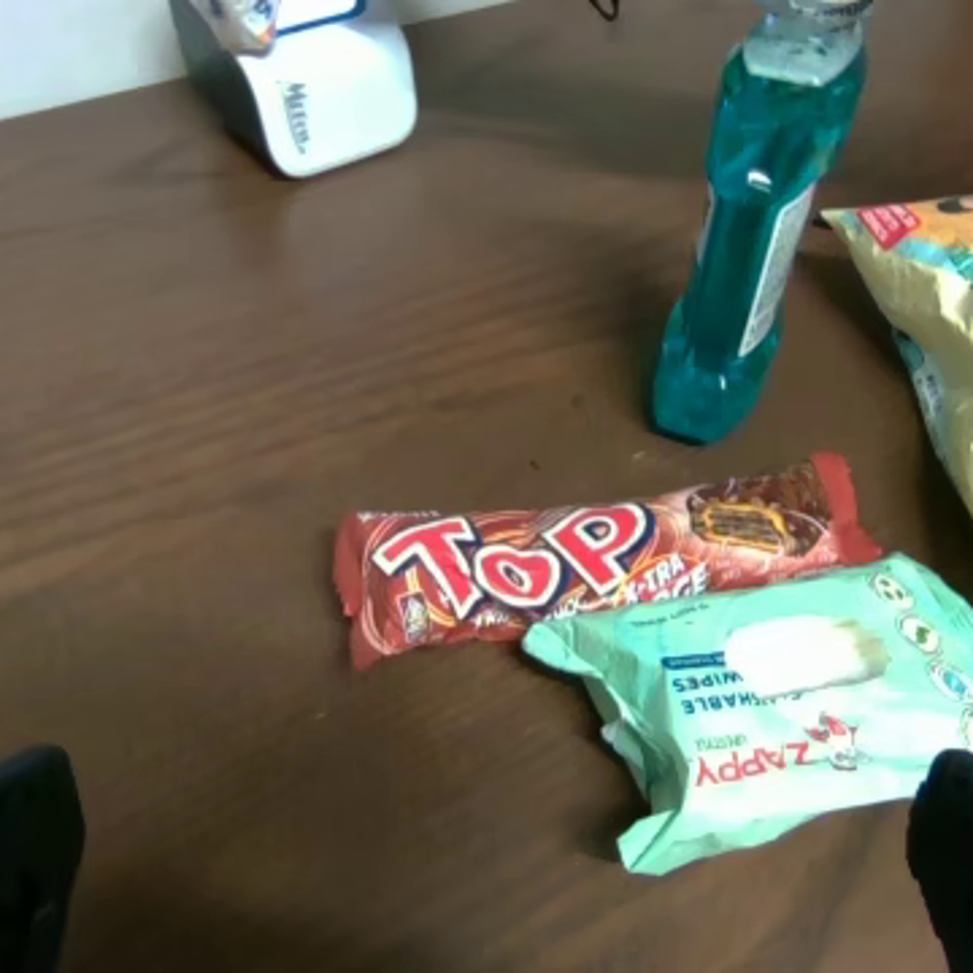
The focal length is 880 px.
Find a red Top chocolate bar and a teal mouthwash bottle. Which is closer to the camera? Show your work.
Red Top chocolate bar: at (444, 579), depth: about 25.6 cm
Teal mouthwash bottle: at (793, 71), depth: about 23.2 cm
Comparison: 23.2 < 25.6
Closer: teal mouthwash bottle
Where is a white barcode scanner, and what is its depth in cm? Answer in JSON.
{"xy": [312, 98], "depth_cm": 42.2}
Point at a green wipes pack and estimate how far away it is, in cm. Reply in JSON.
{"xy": [787, 693], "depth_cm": 21.8}
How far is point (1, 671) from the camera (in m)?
0.257
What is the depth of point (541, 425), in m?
0.330
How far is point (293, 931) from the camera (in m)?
0.212
